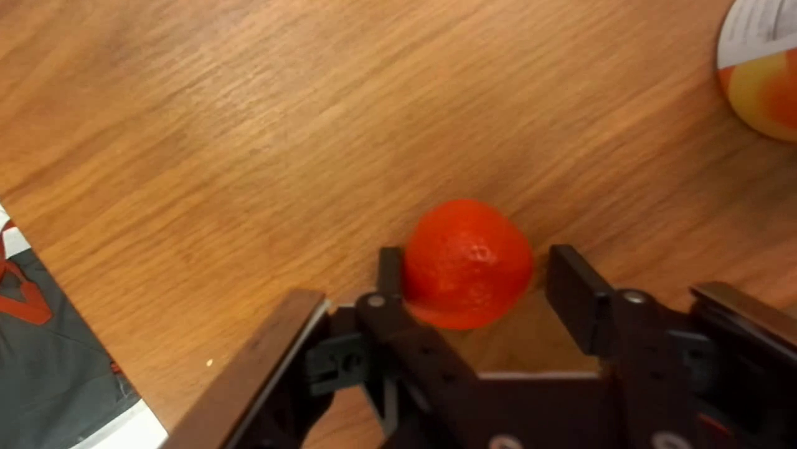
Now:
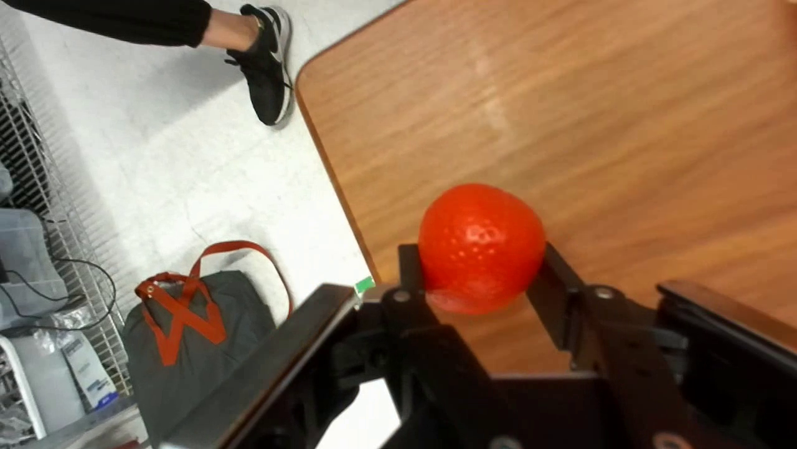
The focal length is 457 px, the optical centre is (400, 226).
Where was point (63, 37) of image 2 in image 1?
out of view
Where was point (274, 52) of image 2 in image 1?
out of view
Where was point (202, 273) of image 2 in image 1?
[8, 252]
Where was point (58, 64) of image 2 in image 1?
out of view
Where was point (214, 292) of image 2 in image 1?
[28, 270]
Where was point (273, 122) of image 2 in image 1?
hidden
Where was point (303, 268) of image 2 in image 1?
hidden
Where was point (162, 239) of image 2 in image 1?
out of view
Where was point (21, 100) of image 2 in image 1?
out of view
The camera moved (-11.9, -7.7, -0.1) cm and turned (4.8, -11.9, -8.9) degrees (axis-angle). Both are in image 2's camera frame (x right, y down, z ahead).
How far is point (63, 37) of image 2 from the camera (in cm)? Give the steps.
In image 1: out of view, so can't triangulate
Depth by eye ≈ 108.4 cm
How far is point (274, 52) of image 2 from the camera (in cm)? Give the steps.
In image 1: out of view, so can't triangulate
Depth by eye ≈ 89.4 cm
